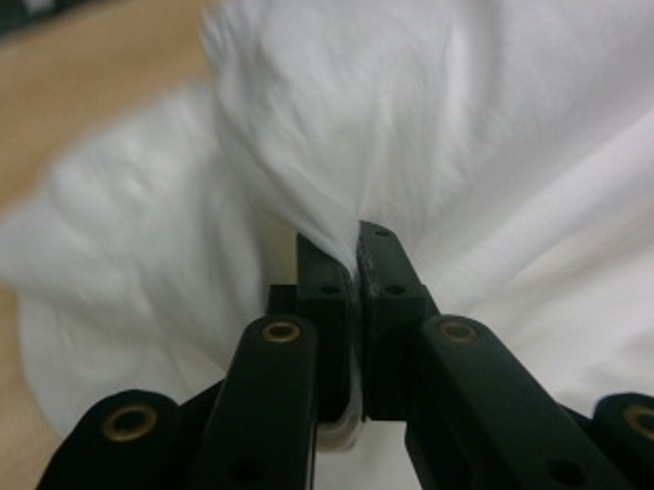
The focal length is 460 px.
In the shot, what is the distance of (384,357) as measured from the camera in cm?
7.9

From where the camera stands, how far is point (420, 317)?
0.078 metres

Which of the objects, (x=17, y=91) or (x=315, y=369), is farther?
(x=17, y=91)

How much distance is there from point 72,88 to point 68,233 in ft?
0.423

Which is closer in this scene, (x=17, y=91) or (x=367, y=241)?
(x=367, y=241)

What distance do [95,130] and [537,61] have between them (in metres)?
0.189

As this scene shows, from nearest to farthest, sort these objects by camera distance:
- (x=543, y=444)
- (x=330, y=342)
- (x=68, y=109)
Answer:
1. (x=543, y=444)
2. (x=330, y=342)
3. (x=68, y=109)

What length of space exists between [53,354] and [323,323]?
0.115 meters

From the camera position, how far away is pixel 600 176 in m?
0.159

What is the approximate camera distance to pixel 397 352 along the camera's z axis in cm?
7.9

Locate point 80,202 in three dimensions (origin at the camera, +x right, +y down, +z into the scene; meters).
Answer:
(-0.075, -0.013, 0.133)

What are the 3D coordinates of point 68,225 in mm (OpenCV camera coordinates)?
(-78, -6, 132)

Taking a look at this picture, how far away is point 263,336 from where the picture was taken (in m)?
0.071

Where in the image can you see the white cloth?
(441, 151)

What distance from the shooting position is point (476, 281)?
156mm

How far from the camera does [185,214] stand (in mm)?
137

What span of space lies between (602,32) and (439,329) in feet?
0.450

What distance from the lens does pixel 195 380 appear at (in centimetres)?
12.6
